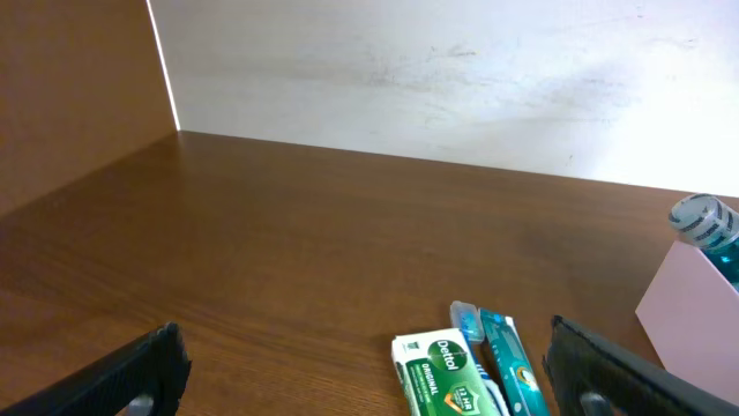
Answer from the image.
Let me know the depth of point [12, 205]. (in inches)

Around 19.2 inches.

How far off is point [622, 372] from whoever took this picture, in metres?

About 0.068 metres.

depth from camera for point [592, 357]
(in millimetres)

The depth is 77 millimetres.

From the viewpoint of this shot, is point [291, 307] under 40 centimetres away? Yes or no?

yes

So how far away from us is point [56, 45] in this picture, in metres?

That's 0.520 metres.

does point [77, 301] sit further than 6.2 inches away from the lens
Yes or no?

yes

